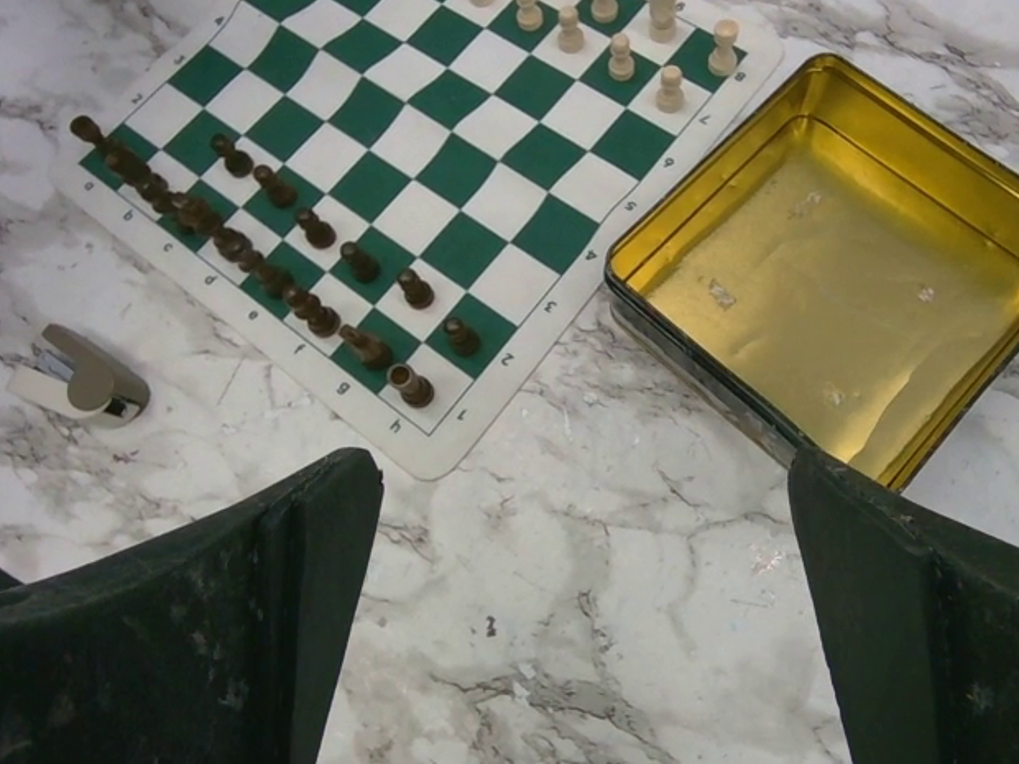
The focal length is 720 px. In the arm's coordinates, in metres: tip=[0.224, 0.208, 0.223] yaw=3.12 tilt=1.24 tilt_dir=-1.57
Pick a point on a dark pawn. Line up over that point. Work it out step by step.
Dark pawn: pixel (419, 296)
Where the gripper would land: (625, 569)
Gap right in the image ≈ -0.109 m
Gap up in the image ≈ 0.144 m
Image right, in the arm's axes = (cos(yaw), sin(yaw)) = (cos(3.12), sin(3.12)) = (-1.000, 0.022)
Image up, in the arm's axes = (-sin(yaw), cos(yaw)) = (-0.022, -1.000)
Move = gap right · image right + gap up · image up = -0.109 · (-1.000, 0.022) + 0.144 · (-0.022, -1.000) = (0.106, -0.146) m
New position = tip + move = (0.224, 0.208) + (0.106, -0.146) = (0.330, 0.062) m
Distance to move = √(0.106² + (-0.146)²) = 0.180 m
Lined up already (within 0.02 m)? 0.180 ≥ 0.02, so no
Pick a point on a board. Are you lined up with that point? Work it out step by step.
Board: pixel (459, 138)
Where the gripper would land: (625, 569)
Gap right in the image ≈ -0.094 m
Gap up in the image ≈ 0.249 m
Image right, in the arm's axes = (cos(yaw), sin(yaw)) = (cos(3.12), sin(3.12)) = (-1.000, 0.022)
Image up, in the arm's axes = (-sin(yaw), cos(yaw)) = (-0.022, -1.000)
Move = gap right · image right + gap up · image up = -0.094 · (-1.000, 0.022) + 0.249 · (-0.022, -1.000) = (0.089, -0.251) m
New position = tip + move = (0.224, 0.208) + (0.089, -0.251) = (0.313, -0.043) m
Distance to move = √(0.089² + (-0.251)²) = 0.266 m
Lined up (within 0.02 m)? 0.266 ≥ 0.02, so no
